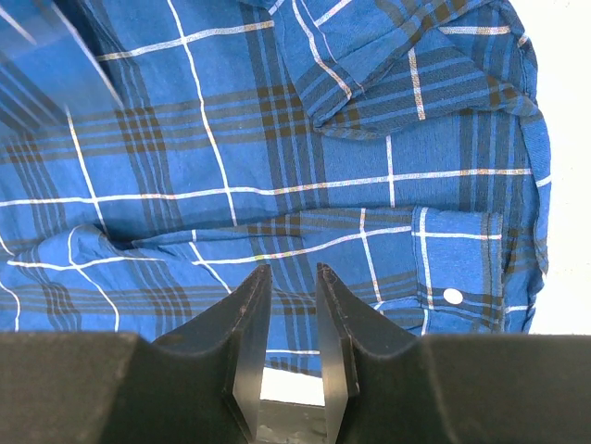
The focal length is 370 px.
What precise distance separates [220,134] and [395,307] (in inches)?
7.21

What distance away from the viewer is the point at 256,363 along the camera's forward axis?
0.101m

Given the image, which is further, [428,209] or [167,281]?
[167,281]

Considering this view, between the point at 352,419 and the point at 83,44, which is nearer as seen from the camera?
the point at 352,419

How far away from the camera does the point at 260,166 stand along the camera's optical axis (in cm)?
26.1

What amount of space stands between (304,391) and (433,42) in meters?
0.322

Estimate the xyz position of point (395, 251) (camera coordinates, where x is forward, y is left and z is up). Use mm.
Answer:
(258, -71, -21)

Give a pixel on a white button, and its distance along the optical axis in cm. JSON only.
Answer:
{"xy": [453, 297], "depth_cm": 25.2}

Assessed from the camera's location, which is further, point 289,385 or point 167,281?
point 289,385

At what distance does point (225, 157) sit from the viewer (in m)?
0.266

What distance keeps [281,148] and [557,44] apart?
17.0 centimetres

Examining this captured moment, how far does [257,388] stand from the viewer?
0.107m

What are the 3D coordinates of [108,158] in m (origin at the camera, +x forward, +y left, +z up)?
(0.294, 0.151, 0.052)

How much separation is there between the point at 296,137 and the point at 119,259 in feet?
0.598

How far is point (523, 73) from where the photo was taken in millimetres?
206

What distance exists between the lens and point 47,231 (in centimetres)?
34.1

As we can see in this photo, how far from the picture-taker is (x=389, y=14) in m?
0.192

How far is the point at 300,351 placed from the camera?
1.035ft
